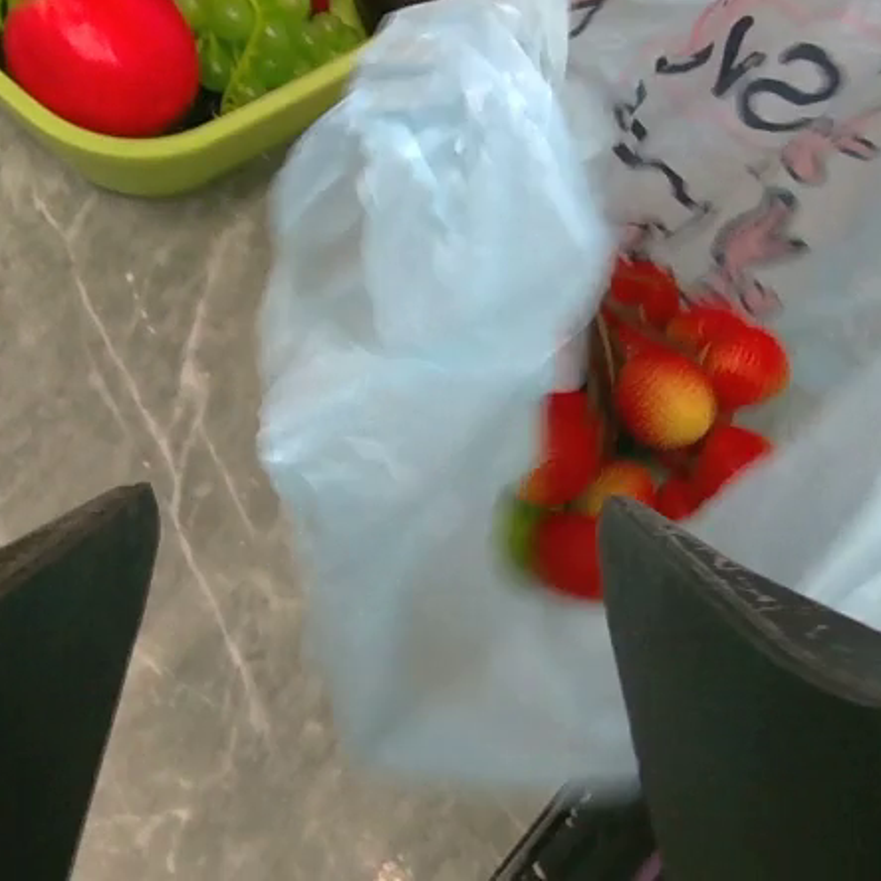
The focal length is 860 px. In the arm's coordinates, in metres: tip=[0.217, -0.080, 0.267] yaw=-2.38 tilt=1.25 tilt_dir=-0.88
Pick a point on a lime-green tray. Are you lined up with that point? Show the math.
Lime-green tray: at (163, 165)
Where the gripper would land if it went straight down: (273, 641)
Error right in the picture ≈ -0.067 m
Error up in the picture ≈ 0.198 m
Picture right, in the arm's axes = (cos(yaw), sin(yaw)) = (cos(-2.38), sin(-2.38)) = (-0.724, -0.690)
Picture up, in the arm's axes = (-sin(yaw), cos(yaw)) = (0.690, -0.724)
Move = error right · picture right + error up · picture up = -0.067 · (-0.724, -0.690) + 0.198 · (0.690, -0.724) = (0.185, -0.097) m
Target = tip + move = (0.217, -0.080) + (0.185, -0.097) = (0.402, -0.177) m
Distance to move = √(0.185² + (-0.097)²) = 0.209 m
Lined up (within 0.02 m)? 0.209 ≥ 0.02, so no
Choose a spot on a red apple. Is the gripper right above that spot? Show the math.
Red apple: at (100, 48)
Where the gripper would land if it went straight down: (273, 641)
Error right in the picture ≈ -0.092 m
Error up in the picture ≈ 0.221 m
Picture right, in the arm's axes = (cos(yaw), sin(yaw)) = (cos(-2.38), sin(-2.38)) = (-0.724, -0.690)
Picture up, in the arm's axes = (-sin(yaw), cos(yaw)) = (0.690, -0.724)
Move = error right · picture right + error up · picture up = -0.092 · (-0.724, -0.690) + 0.221 · (0.690, -0.724) = (0.219, -0.097) m
Target = tip + move = (0.217, -0.080) + (0.219, -0.097) = (0.436, -0.177) m
Distance to move = √(0.219² + (-0.097)²) = 0.240 m
Lined up (within 0.02 m)? 0.240 ≥ 0.02, so no
